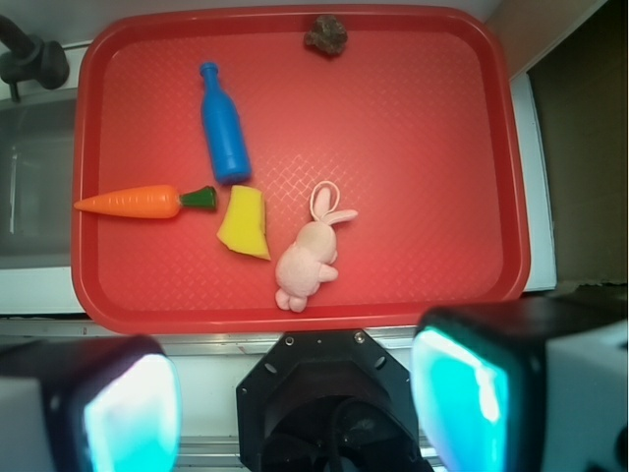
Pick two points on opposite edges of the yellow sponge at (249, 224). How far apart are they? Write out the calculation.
True span ≈ 5.6 cm
Edge pixels: (242, 254), (258, 190)
Span in the image = √((258 - 242)² + (254 - 190)²) = 66 px
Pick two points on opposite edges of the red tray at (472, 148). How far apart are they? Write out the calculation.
True span ≈ 41.3 cm
Edge pixels: (73, 178), (519, 158)
Span in the image = √((519 - 73)² + (178 - 158)²) = 446 px
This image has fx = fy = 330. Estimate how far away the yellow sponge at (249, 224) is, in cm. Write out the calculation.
Distance = focal length · true span / span in the image = 330 · 5.6 / 66 = 28.0 cm
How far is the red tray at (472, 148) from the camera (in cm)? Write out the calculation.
Distance = focal length · true span / span in the image = 330 · 41.3 / 446 = 30.6 cm
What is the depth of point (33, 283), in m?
0.29
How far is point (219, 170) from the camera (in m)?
0.28
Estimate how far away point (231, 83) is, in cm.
30.8
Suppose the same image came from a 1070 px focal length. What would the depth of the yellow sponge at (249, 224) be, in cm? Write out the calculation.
Distance = focal length · true span / span in the image = 1070 · 5.6 / 66 = 90.8 cm
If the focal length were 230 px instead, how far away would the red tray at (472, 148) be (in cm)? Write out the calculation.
Distance = focal length · true span / span in the image = 230 · 41.3 / 446 = 21.3 cm
